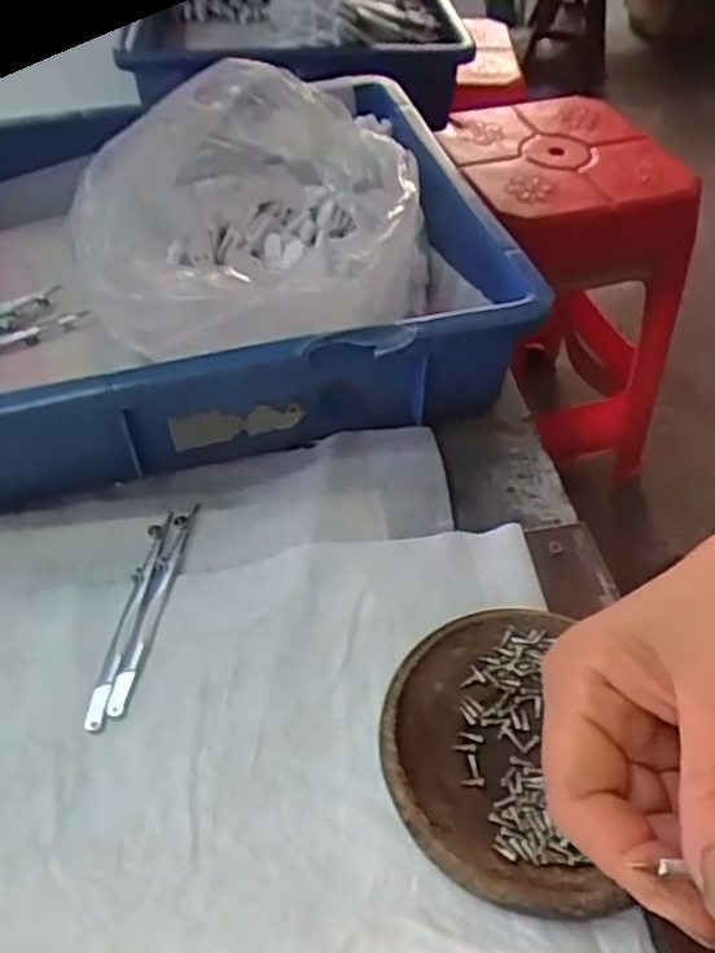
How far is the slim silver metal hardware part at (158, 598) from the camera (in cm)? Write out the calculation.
Edge pixels: (190, 510), (111, 719)
Physical span: about 10.1 cm
Apparent span = sqrt((190 - 111)^2 + (719 - 510)^2) = 223 px
Focal length: about 770 px
Distance from the camera = focal length * physical span / apparent span = 770 * 10.1 / 223 = 34.9 cm
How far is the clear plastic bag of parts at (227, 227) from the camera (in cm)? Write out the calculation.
Edge pixels: (69, 214), (423, 214)
Physical span: about 20.4 cm
Apparent span = 423 - 69 = 354 px
Distance from the camera = focal length * physical span / apparent span = 770 * 20.4 / 354 = 44.4 cm
